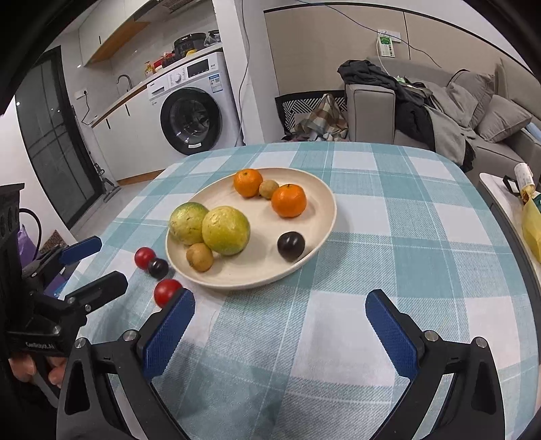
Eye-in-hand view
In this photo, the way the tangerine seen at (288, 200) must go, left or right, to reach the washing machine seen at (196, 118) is left.
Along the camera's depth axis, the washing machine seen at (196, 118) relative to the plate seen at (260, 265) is farther.
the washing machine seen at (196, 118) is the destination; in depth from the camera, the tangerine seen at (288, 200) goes farther
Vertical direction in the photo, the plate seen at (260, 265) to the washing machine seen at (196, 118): up.
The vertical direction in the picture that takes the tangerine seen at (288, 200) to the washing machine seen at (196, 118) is up.
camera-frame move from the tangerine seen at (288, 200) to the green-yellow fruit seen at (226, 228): 5.6 cm left, 3.1 cm down and 4.0 cm back
